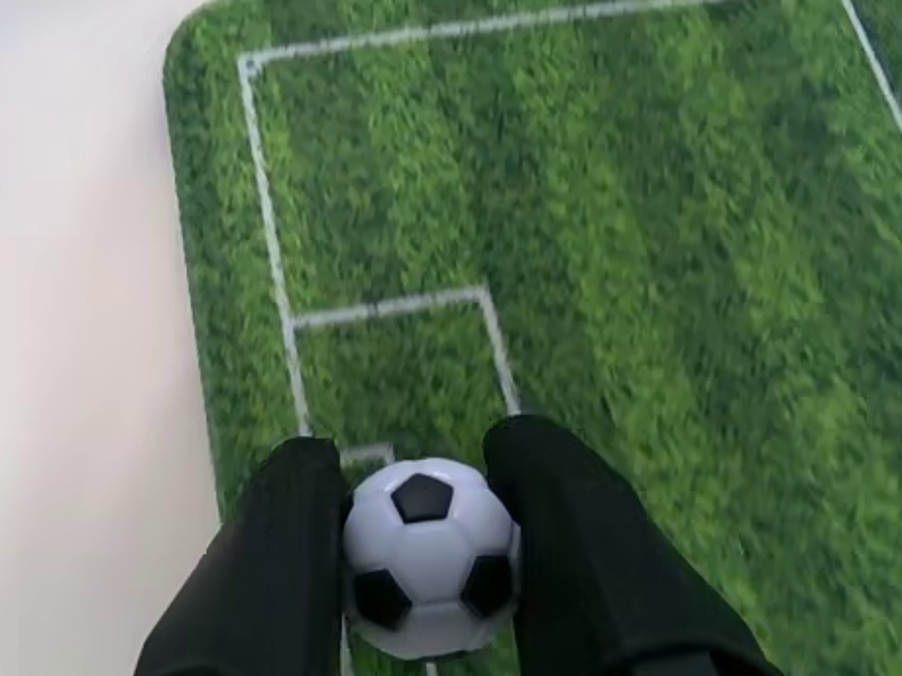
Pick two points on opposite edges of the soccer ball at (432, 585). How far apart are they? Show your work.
Actual size ≈ 2.2 cm
Edges: (432, 458), (432, 659)
Apparent size = 659 − 458 = 201 px
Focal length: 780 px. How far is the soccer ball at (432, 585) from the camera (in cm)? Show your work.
Distance = focal length × actual size ÷ apparent size = 780 × 2.2 ÷ 201 = 8.5 cm
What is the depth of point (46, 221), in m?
0.128
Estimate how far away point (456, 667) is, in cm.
10.4
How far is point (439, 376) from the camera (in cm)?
11.6
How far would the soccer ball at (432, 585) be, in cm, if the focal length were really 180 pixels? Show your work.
Distance = focal length × actual size ÷ apparent size = 180 × 2.2 ÷ 201 = 2.0 cm
